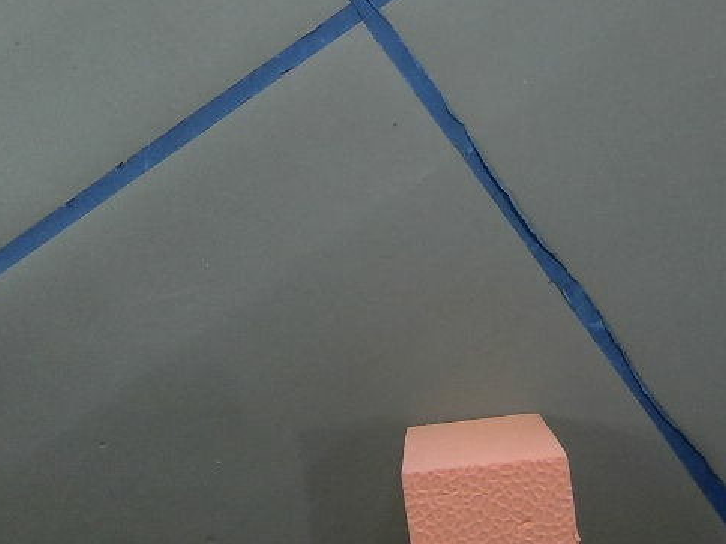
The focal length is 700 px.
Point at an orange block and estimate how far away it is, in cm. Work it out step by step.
Pixel: (486, 478)
Opposite edges: (405, 494), (569, 477)
Apparent span = √((569 − 405)² + (494 − 477)²) = 165 px
Actual span ≈ 5.8 cm
Depth = focal length × actual span ÷ apparent span = 700 × 5.8 ÷ 165 = 24.6 cm
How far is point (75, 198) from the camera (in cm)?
32.1
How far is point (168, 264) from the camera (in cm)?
31.7
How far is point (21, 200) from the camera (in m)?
0.322
